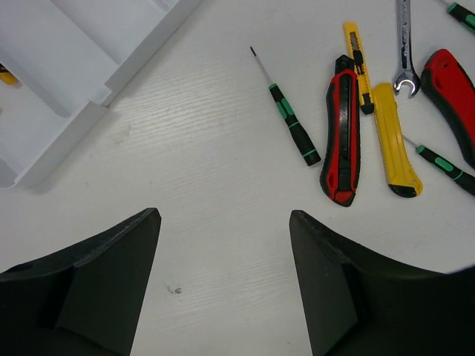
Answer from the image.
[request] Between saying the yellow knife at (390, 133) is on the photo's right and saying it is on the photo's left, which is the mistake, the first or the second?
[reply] The second
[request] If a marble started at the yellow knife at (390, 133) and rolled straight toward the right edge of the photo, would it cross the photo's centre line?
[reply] No
